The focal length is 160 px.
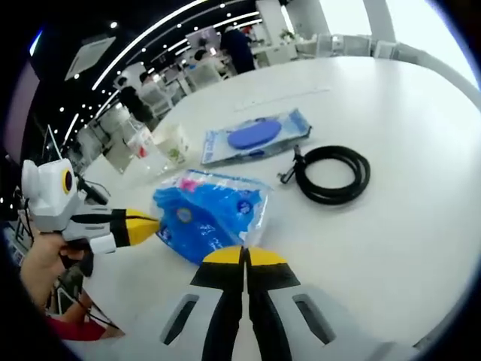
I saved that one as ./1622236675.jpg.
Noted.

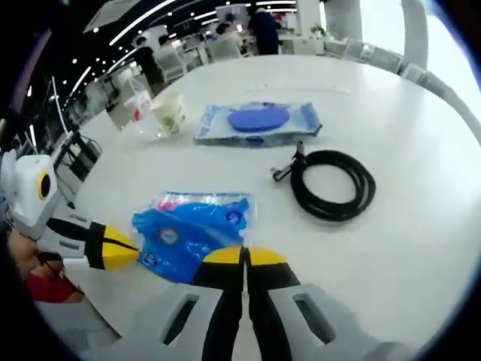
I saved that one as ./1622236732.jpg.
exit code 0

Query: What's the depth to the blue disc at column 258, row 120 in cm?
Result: 25.6
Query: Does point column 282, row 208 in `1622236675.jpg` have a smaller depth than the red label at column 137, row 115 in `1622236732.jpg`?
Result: yes
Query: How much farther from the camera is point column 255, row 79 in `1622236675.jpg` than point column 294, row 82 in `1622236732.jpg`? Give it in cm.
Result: 26.3
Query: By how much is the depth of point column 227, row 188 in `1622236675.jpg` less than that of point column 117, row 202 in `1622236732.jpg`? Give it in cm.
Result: 5.8
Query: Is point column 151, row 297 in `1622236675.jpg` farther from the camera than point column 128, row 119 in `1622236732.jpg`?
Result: no
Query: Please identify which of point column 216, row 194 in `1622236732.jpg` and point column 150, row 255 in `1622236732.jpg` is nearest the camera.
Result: point column 150, row 255 in `1622236732.jpg`
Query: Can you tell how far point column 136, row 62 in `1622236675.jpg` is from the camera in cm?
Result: 320.9
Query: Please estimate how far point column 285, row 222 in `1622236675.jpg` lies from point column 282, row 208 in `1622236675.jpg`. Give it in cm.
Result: 2.0
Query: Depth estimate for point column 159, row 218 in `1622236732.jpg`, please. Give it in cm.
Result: 14.0
